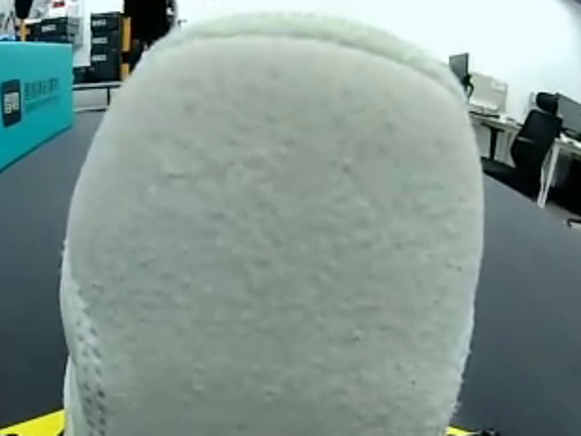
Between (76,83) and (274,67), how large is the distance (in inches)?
114.36

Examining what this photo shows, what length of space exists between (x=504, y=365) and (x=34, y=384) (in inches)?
8.56

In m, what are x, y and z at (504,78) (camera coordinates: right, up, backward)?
(2.171, 1.430, -3.415)

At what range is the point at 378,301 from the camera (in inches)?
1.89

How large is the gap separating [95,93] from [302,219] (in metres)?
3.26

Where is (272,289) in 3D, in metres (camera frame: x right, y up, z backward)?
(-0.002, -0.008, -0.046)

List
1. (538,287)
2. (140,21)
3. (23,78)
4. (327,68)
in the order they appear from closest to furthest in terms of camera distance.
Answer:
(327,68)
(538,287)
(23,78)
(140,21)

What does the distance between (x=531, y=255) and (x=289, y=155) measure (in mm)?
347

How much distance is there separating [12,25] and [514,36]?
4.52m

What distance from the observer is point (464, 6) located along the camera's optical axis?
10.122 ft

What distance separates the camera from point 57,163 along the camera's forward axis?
16.11 inches

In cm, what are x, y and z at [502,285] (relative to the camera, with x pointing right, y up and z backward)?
(15.2, -4.3, -25.1)

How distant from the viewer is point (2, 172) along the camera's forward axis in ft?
1.21

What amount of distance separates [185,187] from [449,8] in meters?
3.89

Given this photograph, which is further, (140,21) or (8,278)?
(140,21)

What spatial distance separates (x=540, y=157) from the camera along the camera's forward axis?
260.5 cm

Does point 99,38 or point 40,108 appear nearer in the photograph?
point 40,108

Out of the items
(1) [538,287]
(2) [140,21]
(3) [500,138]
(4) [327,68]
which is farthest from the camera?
(3) [500,138]

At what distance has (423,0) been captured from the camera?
9.909 ft

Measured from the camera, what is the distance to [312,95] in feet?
0.15

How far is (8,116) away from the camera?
1.251 ft

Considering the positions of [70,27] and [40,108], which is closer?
[40,108]

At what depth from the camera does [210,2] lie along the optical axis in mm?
2698
